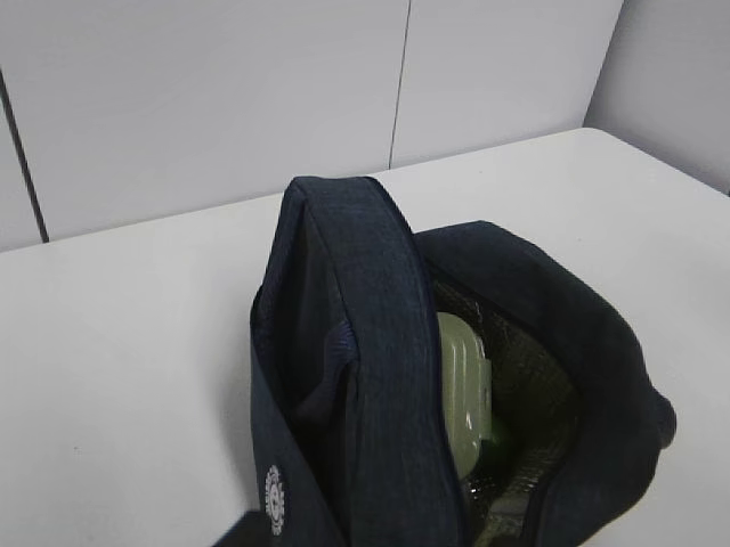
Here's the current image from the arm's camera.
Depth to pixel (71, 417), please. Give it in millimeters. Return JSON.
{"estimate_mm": 429}
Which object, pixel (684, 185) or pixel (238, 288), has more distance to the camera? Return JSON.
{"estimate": "pixel (684, 185)"}
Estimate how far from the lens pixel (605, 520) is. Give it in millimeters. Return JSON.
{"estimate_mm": 253}
